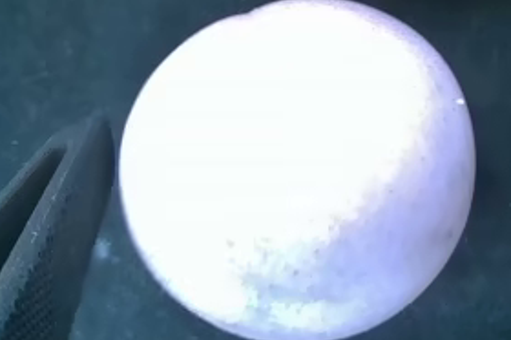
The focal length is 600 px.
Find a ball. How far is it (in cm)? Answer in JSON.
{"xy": [296, 143], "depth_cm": 9.7}
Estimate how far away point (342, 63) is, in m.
0.10
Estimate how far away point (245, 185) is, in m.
0.10
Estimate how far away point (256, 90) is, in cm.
10.0
